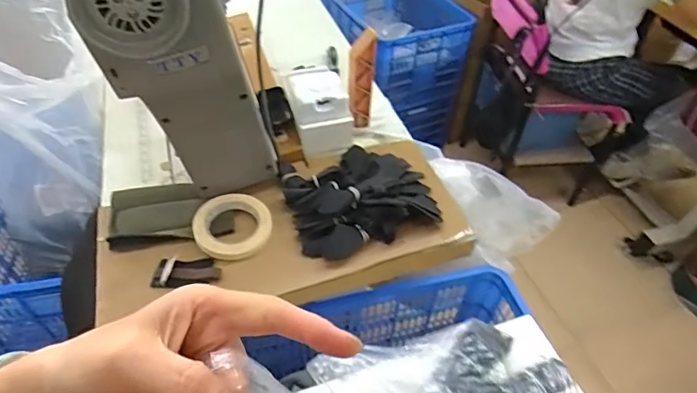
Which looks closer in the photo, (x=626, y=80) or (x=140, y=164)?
(x=140, y=164)

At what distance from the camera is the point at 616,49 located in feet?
4.398

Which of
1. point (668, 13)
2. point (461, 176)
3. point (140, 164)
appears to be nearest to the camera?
point (140, 164)

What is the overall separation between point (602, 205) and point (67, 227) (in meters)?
1.731

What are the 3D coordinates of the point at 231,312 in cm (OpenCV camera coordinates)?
(-5.5, 5.4, 21.7)

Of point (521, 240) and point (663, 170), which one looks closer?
point (521, 240)

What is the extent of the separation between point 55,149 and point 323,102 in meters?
0.528

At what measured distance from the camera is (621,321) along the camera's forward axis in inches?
62.54

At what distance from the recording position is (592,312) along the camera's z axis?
64.31 inches

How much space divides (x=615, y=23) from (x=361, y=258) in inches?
43.69

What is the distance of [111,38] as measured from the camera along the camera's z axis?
483 mm

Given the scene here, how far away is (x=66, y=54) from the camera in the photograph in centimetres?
94.5

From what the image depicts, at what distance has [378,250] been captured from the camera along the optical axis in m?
0.680

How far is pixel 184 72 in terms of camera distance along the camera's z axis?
0.550m

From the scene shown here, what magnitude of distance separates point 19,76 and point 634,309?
1.813 metres

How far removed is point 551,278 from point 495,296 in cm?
91.6

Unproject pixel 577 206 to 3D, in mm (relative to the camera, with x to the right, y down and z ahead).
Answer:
(863, 36, 1749)

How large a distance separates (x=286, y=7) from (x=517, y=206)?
0.681 metres

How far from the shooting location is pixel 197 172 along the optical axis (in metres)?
0.698

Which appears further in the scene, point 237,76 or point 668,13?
point 668,13

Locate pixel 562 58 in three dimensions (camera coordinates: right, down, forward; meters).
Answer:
(0.607, -0.392, 1.312)

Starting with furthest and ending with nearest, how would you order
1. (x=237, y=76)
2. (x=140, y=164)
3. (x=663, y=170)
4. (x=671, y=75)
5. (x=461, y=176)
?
(x=663, y=170), (x=671, y=75), (x=461, y=176), (x=140, y=164), (x=237, y=76)

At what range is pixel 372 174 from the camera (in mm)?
726
